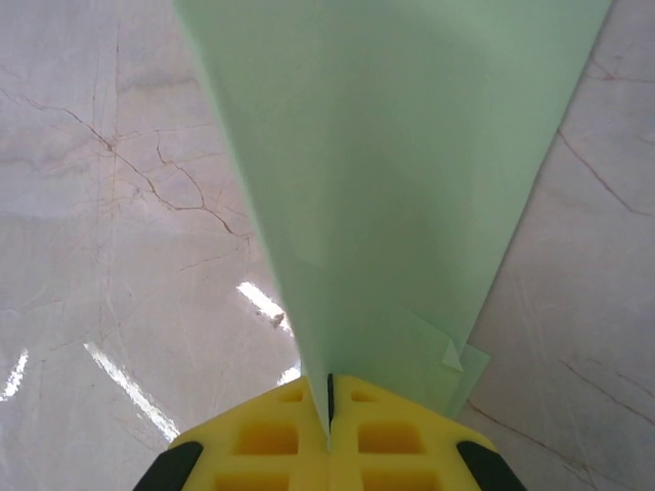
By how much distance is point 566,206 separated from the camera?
7.9 cm

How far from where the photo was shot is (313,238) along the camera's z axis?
0.098 meters

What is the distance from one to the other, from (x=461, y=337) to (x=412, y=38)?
66 mm

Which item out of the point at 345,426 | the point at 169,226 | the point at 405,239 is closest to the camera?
the point at 345,426

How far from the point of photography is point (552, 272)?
8.0 centimetres

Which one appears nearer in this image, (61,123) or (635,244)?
(635,244)

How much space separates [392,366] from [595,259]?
4.6 cm

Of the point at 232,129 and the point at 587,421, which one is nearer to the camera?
the point at 587,421

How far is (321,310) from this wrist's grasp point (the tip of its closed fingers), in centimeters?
2.0

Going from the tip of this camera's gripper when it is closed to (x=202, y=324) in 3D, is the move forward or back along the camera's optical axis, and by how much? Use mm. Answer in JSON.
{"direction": "forward", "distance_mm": 18}

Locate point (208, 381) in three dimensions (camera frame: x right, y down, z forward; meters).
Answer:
(-0.031, 0.037, 0.110)

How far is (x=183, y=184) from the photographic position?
11.3 centimetres

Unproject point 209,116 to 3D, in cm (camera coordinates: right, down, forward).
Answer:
(-3.1, -3.6, 11.0)

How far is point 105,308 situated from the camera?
0.408 ft

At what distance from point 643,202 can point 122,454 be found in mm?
149

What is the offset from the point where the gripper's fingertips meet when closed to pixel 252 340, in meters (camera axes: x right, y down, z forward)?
(-0.020, -0.011, 0.012)

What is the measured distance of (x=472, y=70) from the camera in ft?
0.274

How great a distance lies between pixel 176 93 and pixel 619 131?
0.107 m

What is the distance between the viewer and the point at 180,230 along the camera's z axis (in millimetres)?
113

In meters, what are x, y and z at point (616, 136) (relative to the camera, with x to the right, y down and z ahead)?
(0.056, -0.021, 0.076)

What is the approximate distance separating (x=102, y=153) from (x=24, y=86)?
0.151 ft

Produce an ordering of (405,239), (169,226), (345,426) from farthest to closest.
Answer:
1. (169,226)
2. (405,239)
3. (345,426)

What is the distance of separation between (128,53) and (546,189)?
121 millimetres

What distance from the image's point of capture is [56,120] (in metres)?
0.132

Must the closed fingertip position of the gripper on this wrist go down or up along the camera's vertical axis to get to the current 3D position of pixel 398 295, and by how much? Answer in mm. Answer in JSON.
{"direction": "up", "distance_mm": 24}

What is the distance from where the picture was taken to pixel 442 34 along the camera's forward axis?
8.6 cm

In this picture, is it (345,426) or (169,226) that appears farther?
(169,226)
